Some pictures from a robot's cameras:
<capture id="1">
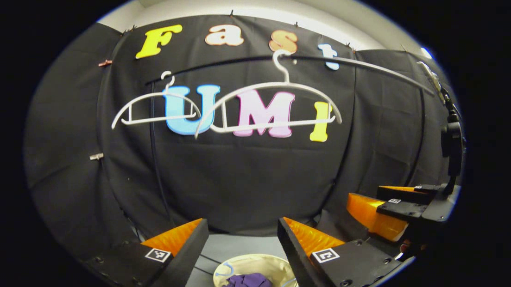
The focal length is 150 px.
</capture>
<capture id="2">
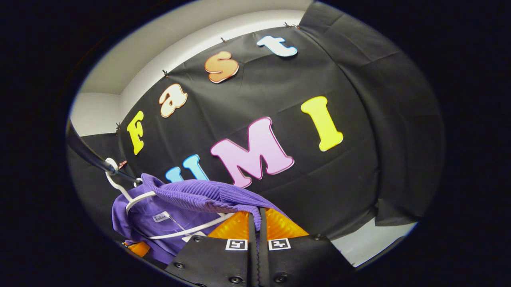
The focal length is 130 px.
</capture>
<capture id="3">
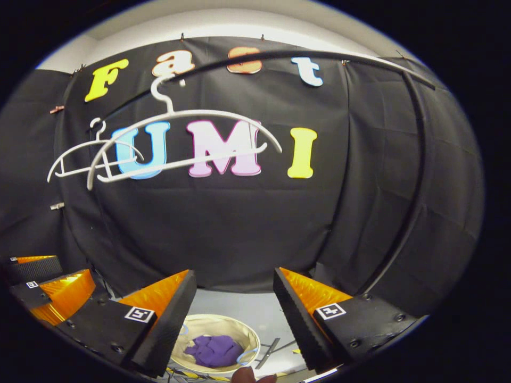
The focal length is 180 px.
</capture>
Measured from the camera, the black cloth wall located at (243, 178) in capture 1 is 34.1 in away.
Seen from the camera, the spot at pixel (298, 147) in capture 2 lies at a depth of 22.5 in.
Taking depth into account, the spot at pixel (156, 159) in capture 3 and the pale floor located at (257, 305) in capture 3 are 52.4 in apart.
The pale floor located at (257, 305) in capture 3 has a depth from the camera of 41.0 in.
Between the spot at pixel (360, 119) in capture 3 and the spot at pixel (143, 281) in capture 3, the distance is 77.1 in.
